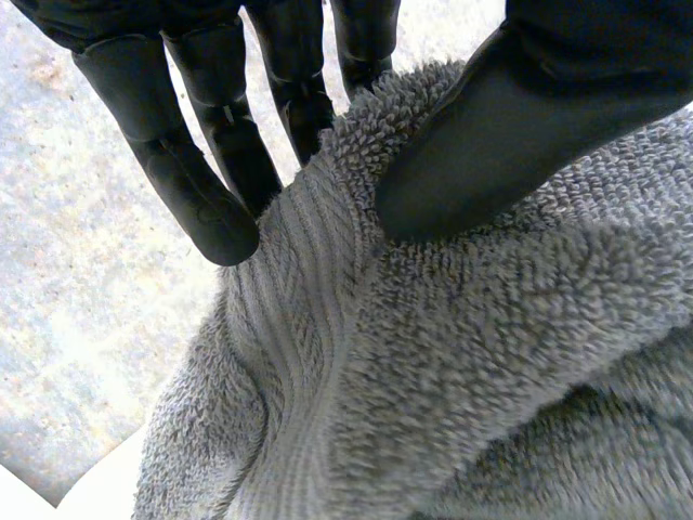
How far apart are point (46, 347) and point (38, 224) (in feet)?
0.486

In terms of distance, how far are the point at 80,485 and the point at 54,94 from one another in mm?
471

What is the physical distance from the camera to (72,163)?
1.638 ft

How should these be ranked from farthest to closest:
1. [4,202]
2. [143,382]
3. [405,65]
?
[405,65] → [143,382] → [4,202]

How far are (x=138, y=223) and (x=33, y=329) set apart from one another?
0.174 metres

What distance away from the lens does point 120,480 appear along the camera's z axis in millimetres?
477

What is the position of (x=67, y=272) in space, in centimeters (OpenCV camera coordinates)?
(-34.0, 1.1, 51.1)

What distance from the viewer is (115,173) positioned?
519 millimetres

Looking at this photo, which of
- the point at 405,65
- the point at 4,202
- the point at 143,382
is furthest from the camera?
the point at 405,65

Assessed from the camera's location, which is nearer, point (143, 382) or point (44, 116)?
point (44, 116)

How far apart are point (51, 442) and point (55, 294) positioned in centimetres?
18.8

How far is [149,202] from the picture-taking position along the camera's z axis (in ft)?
1.768

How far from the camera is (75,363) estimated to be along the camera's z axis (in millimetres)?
526

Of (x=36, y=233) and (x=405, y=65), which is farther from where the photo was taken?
(x=405, y=65)

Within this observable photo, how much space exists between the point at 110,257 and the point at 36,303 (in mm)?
97

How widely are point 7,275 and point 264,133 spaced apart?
35.5cm

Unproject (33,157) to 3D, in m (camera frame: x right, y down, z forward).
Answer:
(-0.361, -0.122, 0.484)

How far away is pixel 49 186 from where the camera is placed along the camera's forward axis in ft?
1.618

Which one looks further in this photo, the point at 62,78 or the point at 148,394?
the point at 148,394

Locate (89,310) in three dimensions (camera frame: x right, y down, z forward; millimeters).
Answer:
(-321, 58, 525)

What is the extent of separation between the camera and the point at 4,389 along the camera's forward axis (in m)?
0.500

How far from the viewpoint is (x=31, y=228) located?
49.2 cm

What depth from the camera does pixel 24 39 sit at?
0.467 meters
